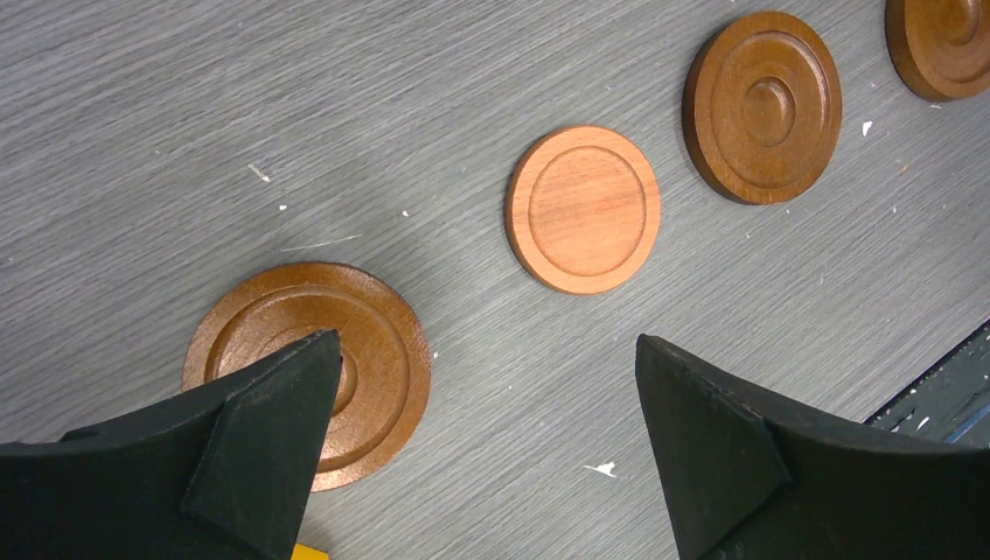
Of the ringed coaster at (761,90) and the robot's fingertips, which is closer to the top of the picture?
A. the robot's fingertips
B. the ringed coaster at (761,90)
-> B.
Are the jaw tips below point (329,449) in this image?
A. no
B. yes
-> A.
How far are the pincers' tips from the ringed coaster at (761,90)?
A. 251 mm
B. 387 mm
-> A.
